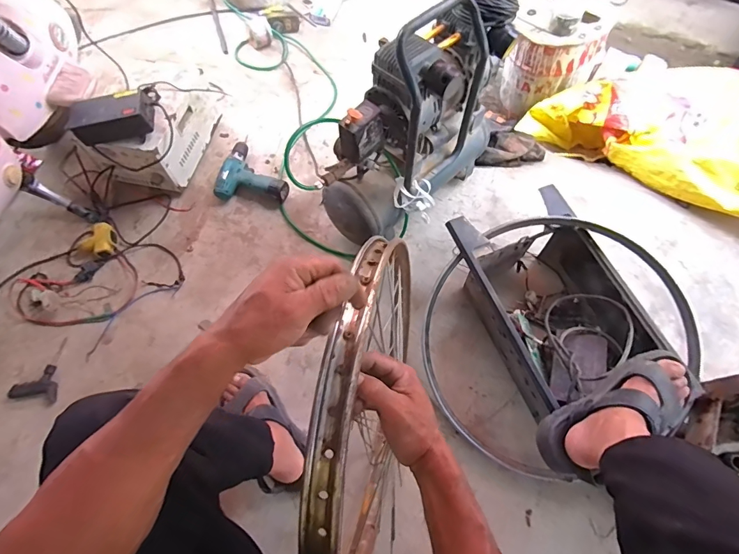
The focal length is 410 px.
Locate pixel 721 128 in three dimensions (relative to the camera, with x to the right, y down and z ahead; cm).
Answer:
(95.4, -40.3, 110.0)

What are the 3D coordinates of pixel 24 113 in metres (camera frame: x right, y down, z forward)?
(-0.850, -0.404, 1.001)

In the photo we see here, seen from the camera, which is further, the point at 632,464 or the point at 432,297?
the point at 432,297

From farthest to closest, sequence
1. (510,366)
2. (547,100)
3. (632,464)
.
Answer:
(547,100) > (510,366) > (632,464)

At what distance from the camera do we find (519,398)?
871 mm

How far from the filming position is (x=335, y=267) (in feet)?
1.20

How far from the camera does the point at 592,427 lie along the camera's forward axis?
2.075 ft

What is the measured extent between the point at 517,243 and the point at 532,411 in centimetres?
35.8

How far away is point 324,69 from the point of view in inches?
55.26

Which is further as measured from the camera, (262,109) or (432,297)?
(262,109)

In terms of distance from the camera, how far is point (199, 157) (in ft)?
3.81

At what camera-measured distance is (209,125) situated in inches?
46.70

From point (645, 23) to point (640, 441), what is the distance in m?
1.96

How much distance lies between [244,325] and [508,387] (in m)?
0.71

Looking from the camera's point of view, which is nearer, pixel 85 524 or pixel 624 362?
pixel 85 524

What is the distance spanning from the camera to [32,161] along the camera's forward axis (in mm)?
1162

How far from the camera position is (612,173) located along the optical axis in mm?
1203

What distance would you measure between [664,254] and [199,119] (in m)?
1.29

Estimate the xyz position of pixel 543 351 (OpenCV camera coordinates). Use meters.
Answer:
(0.383, 0.165, 0.890)

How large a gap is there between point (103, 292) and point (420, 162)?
83.7cm

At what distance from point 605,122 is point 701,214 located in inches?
14.59

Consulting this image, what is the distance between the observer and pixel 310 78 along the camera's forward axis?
4.551ft

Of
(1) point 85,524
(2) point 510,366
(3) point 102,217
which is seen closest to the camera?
(1) point 85,524
